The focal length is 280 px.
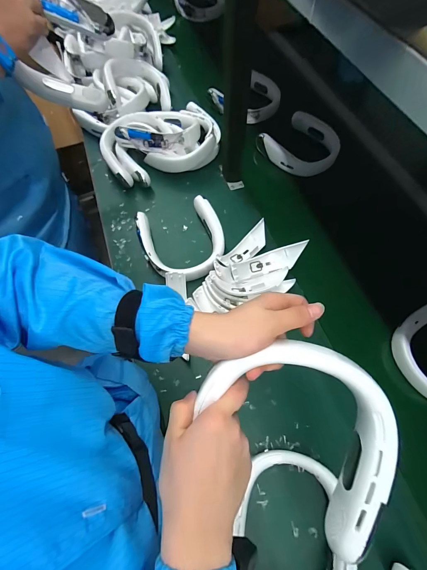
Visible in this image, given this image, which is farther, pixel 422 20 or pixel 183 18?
pixel 183 18

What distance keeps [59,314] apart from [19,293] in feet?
0.125

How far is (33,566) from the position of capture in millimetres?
162

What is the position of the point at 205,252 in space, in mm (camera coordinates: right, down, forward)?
(-20, -80, 677)

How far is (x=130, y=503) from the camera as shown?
25.6cm

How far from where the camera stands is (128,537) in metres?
0.233

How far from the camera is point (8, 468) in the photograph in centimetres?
18.5

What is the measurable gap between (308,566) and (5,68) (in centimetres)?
85.6

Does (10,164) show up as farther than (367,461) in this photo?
Yes

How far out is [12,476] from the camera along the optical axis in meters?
0.184

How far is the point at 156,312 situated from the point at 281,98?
3.085ft

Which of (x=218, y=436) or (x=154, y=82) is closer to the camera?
(x=218, y=436)

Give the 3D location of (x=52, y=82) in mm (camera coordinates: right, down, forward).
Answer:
(-334, -420, 582)

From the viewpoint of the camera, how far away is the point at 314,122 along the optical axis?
32.44 inches

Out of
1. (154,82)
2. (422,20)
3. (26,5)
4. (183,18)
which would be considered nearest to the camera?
(422,20)

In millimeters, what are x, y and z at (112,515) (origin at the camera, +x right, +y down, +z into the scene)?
(-83, 189, 231)

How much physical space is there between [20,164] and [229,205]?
1.490 feet

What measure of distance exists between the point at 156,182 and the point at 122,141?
0.148 metres

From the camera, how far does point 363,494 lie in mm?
261

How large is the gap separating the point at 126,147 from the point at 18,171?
0.338 metres

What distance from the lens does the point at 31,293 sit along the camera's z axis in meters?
0.253

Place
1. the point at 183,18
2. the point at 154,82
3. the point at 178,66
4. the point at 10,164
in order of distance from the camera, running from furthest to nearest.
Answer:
the point at 183,18
the point at 178,66
the point at 154,82
the point at 10,164

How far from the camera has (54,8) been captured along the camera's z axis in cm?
45.2
